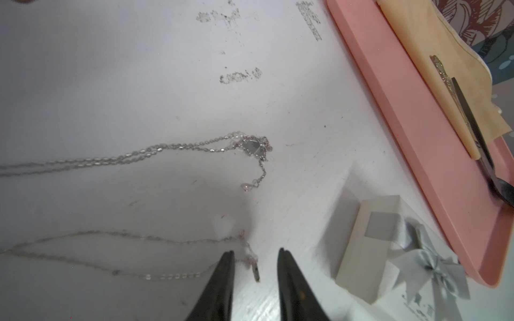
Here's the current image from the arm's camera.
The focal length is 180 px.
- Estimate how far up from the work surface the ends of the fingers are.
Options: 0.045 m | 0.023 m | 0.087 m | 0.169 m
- 0.023 m
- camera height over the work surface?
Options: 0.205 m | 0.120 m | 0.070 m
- 0.120 m
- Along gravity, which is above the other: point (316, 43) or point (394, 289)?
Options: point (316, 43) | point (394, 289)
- point (394, 289)
